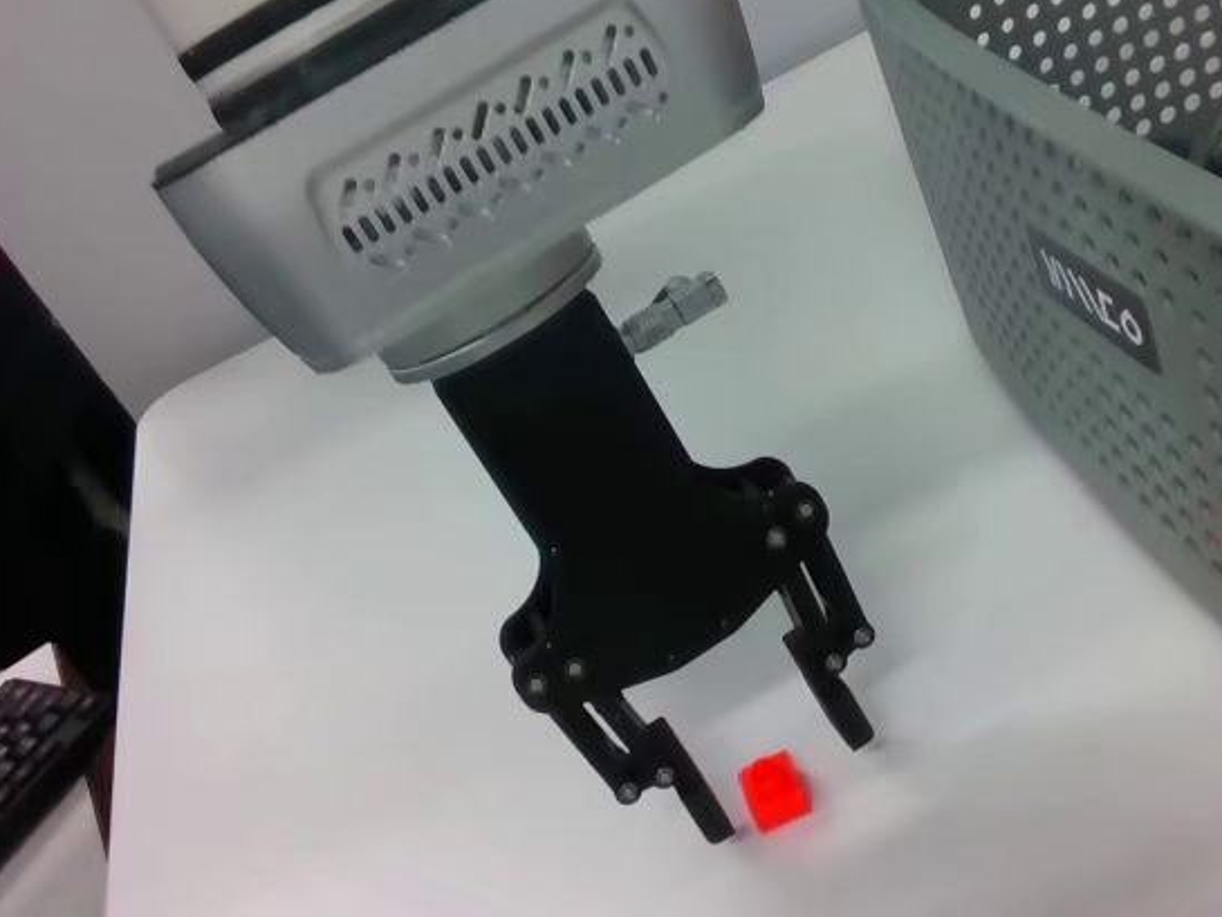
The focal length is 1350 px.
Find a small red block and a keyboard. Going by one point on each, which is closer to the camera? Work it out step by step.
Small red block: pixel (776, 790), depth ≈ 37.0 cm
Keyboard: pixel (10, 749), depth ≈ 87.1 cm
Compare the depths: 37.0 < 87.1
Answer: small red block
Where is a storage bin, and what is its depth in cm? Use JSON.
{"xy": [1209, 402], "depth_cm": 29.4}
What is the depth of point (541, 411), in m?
0.299
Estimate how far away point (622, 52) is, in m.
0.258
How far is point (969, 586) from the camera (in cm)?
41.3
